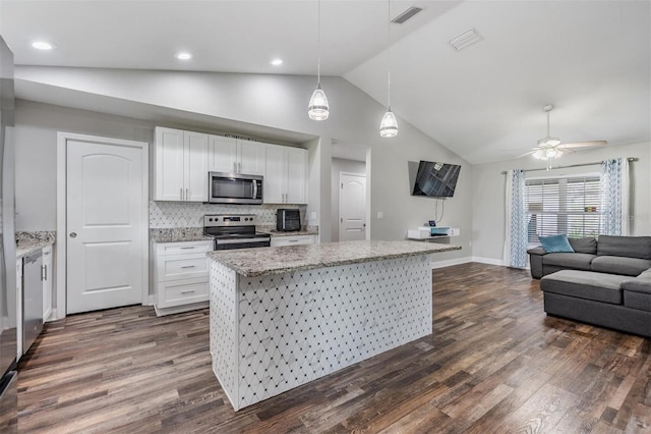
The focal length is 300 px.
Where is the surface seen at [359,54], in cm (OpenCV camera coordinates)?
(46, -217, 399)

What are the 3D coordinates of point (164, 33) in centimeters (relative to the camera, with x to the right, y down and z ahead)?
(-141, -161, 260)

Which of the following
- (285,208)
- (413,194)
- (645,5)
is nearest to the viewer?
(645,5)

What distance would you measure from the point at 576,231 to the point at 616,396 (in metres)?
4.93

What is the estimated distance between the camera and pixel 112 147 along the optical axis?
3646 mm

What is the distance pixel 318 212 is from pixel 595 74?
3.99m

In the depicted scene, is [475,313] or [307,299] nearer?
[307,299]

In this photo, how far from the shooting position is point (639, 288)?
2936 mm

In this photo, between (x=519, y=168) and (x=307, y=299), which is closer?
(x=307, y=299)

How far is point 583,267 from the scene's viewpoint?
482 centimetres

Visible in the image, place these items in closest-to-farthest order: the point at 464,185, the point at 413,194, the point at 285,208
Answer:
1. the point at 285,208
2. the point at 413,194
3. the point at 464,185

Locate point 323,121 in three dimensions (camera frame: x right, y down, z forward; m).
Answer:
(-0.02, -1.44, 4.52)

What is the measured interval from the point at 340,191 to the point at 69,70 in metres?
5.09

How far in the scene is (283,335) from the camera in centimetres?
203

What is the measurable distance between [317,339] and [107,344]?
2023 millimetres

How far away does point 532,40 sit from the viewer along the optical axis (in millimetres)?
3471

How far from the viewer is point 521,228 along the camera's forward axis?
20.8 ft

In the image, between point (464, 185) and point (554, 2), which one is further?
point (464, 185)

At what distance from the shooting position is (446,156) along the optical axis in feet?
21.8

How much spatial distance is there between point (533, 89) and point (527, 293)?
2.98 metres

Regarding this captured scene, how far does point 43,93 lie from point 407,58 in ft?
14.1

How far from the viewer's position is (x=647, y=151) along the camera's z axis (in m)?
4.93

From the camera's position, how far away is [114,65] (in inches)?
117
